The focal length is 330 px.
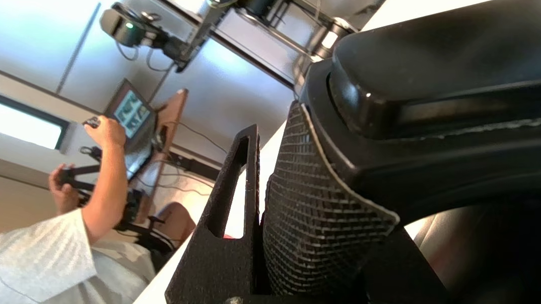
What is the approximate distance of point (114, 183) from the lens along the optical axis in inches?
33.76

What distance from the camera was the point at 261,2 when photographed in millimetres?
1174

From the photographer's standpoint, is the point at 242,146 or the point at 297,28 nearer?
the point at 242,146

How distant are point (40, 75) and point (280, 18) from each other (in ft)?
3.540

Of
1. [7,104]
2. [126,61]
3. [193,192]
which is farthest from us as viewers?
[7,104]

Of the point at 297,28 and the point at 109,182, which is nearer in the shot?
the point at 109,182

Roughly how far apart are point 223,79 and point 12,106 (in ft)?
9.099

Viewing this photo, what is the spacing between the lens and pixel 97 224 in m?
0.810

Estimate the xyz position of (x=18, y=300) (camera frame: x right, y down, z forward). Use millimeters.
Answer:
(-584, 346, 738)

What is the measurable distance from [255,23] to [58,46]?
33.50 inches

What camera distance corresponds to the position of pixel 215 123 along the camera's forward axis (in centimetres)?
175.0

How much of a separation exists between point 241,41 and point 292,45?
419 millimetres

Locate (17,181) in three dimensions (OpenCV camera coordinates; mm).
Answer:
(-2037, 241, 2571)

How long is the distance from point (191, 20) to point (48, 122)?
9.088 feet

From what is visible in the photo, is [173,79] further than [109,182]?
Yes

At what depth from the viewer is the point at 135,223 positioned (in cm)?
112.7

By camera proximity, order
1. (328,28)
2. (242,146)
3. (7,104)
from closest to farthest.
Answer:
(242,146) → (328,28) → (7,104)

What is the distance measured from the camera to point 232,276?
0.245 ft

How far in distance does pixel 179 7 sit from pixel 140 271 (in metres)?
1.070

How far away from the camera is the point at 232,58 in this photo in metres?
1.585

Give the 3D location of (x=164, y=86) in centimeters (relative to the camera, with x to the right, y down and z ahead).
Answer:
(-50.6, -31.2, 156.2)

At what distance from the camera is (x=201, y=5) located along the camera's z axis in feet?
4.568

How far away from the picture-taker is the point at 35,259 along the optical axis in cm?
73.7
